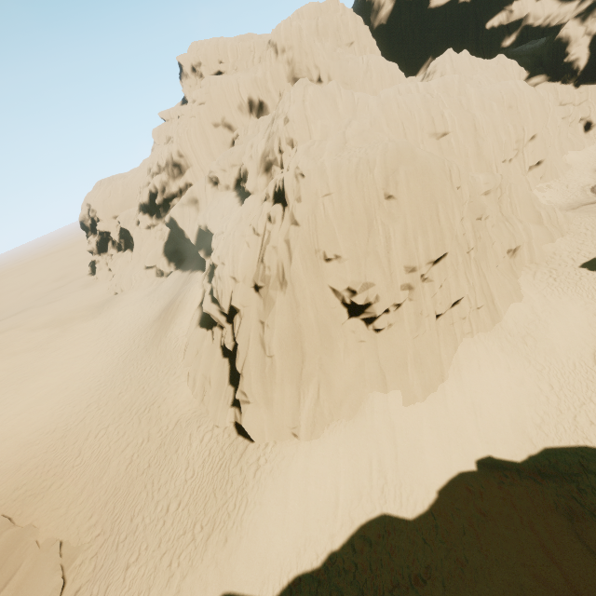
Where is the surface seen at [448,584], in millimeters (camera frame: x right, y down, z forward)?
(4278, 8145, 8477)

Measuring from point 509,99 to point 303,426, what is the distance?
36.6 m

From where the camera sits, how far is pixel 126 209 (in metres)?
51.7

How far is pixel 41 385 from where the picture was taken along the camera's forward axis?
22.0 metres

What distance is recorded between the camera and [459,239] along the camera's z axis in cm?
1620

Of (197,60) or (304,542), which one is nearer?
(304,542)

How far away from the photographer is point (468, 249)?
16422mm

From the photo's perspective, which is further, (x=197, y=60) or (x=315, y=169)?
(x=197, y=60)

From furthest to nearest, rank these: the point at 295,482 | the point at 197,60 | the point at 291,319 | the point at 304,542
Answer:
the point at 197,60, the point at 291,319, the point at 295,482, the point at 304,542

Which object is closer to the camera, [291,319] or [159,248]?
[291,319]

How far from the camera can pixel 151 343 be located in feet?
76.1

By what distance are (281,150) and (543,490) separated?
2151cm

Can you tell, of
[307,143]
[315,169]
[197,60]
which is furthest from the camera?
[197,60]

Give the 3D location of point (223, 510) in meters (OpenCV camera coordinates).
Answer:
(-2.79, 7.92, 11.09)

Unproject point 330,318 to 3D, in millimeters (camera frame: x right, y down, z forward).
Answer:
(1531, 999, 14203)

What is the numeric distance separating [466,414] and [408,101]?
81.0 feet

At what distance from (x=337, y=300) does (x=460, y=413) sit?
281 inches

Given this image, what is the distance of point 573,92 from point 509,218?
30.1 m

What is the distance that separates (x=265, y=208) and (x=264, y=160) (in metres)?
5.51

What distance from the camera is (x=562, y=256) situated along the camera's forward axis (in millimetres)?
20953

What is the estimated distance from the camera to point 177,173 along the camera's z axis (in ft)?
120

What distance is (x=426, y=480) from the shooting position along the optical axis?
1102 cm

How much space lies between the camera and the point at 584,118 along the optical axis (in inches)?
1457
